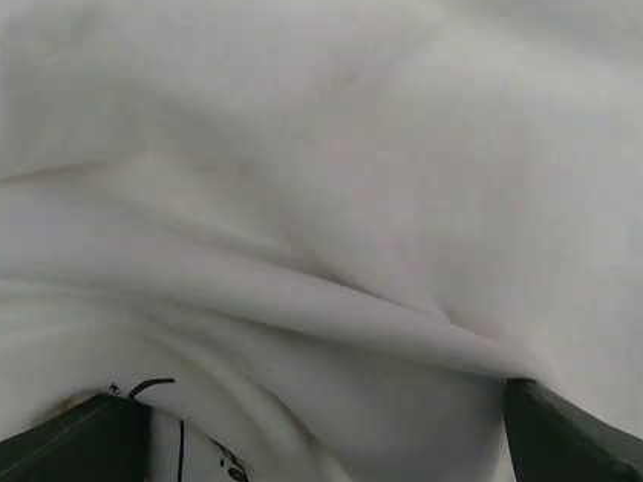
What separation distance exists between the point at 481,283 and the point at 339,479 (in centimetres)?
5.9

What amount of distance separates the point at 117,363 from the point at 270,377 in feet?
0.109

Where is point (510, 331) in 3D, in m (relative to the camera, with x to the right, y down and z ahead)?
(0.048, 0.023, 0.146)

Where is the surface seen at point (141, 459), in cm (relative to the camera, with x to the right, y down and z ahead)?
(-4.1, 5.0, 13.6)

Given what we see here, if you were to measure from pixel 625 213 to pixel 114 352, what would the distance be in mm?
127

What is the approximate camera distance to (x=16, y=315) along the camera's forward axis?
0.427ft

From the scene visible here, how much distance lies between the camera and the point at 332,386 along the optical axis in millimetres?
132

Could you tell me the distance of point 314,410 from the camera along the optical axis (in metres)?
0.132

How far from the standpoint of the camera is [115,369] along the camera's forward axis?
130mm

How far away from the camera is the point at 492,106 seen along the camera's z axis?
0.141m

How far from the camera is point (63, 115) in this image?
13.0 cm

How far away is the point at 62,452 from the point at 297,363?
50 mm

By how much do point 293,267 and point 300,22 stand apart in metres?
0.053

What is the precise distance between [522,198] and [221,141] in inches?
2.88

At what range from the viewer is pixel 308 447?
0.137 metres

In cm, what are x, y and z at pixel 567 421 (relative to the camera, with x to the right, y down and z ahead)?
(4.5, 3.3, 10.4)

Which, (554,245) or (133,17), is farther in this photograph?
(554,245)

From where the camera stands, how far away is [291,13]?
0.433 ft

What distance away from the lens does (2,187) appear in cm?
13.0
